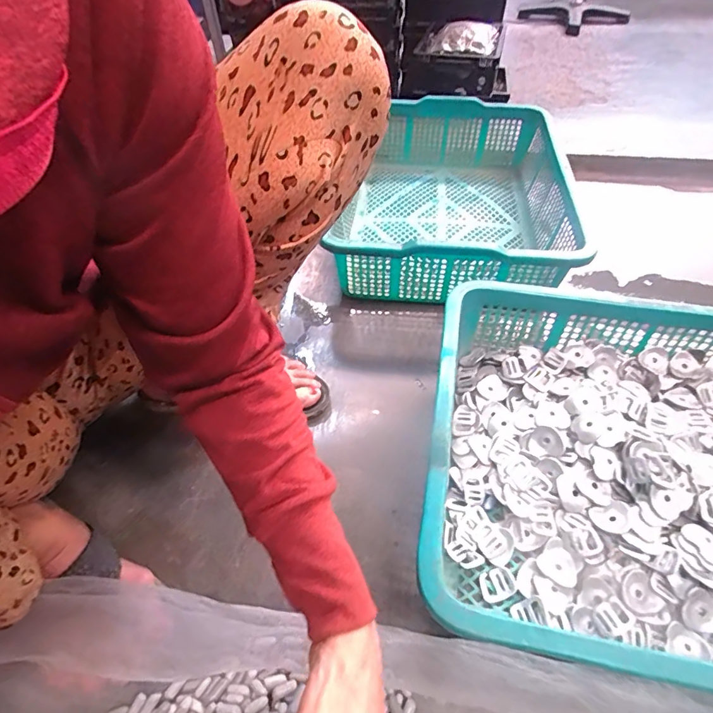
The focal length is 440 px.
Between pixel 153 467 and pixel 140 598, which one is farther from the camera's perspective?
pixel 153 467

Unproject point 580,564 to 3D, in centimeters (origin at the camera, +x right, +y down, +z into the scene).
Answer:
(21.3, 19.8, 41.8)

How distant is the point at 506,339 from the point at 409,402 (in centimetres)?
14.9

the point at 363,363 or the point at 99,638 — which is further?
the point at 363,363

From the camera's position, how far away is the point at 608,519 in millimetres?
428

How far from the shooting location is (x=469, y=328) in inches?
22.14

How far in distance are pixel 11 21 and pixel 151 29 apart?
0.064m

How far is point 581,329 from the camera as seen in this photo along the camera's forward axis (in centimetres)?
53.4

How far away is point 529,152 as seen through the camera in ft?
2.765

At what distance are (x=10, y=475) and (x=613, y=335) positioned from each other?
1.978 ft

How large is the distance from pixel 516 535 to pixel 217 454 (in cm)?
30.7

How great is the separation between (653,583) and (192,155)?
496 mm

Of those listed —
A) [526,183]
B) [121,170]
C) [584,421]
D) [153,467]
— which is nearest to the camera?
[121,170]

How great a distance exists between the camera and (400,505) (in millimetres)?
474

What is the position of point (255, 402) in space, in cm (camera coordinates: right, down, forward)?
(-7.2, 3.3, 31.2)

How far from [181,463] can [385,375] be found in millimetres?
281

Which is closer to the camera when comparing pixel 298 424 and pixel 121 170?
pixel 121 170

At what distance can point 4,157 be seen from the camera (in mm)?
101

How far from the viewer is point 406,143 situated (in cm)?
96.3

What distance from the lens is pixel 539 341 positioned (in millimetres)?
554

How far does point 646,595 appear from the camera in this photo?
0.396 metres

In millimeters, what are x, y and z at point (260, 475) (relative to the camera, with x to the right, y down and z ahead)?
(-66, 81, 301)

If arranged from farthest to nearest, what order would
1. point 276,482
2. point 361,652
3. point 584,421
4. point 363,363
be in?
point 363,363 → point 584,421 → point 276,482 → point 361,652
